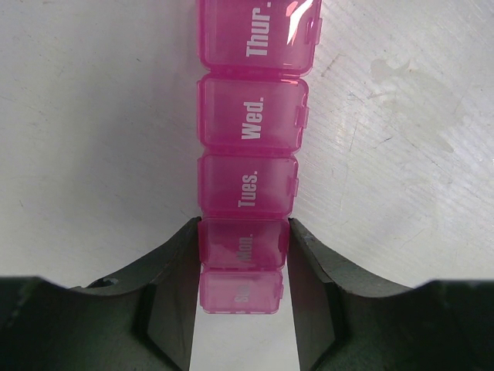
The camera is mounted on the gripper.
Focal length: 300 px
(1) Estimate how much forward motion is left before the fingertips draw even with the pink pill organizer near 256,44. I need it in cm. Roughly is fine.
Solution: 2 cm.
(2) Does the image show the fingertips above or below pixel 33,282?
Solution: Above.
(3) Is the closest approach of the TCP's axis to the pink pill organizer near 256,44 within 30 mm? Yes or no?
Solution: no
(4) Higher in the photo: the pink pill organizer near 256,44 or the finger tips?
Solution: The pink pill organizer near 256,44.
